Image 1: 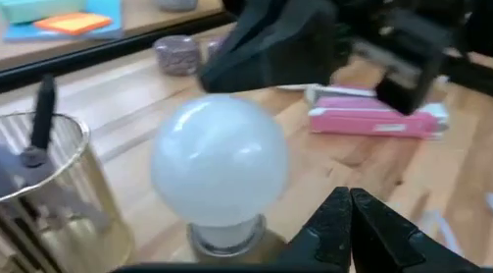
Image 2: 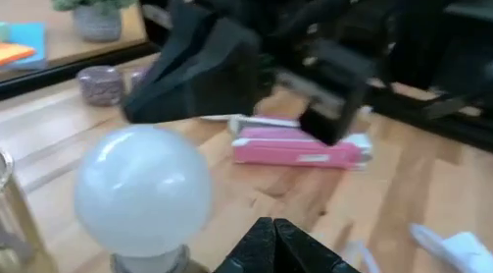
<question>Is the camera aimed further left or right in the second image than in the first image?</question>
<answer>Right.</answer>
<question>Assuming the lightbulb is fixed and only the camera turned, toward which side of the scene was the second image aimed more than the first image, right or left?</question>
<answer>Right.</answer>
